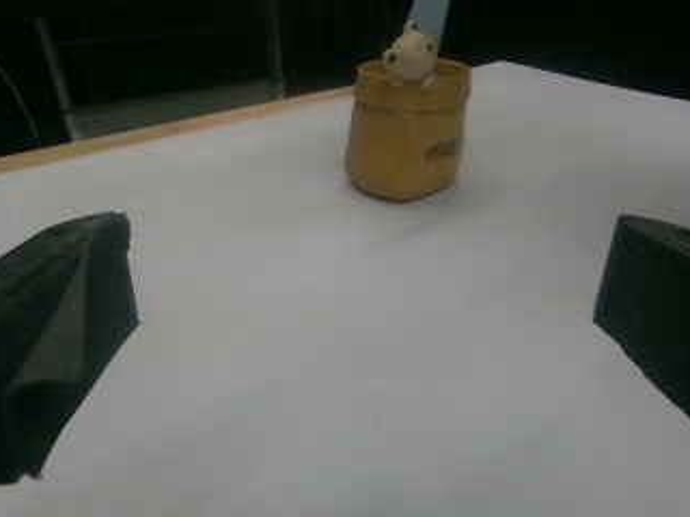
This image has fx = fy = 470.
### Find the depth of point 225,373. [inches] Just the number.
7.4

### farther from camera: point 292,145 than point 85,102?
no

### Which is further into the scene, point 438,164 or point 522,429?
point 438,164

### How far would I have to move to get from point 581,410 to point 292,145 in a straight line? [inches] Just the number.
12.0

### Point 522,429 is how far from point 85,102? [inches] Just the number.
66.9

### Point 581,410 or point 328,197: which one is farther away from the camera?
point 328,197

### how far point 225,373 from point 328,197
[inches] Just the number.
6.4

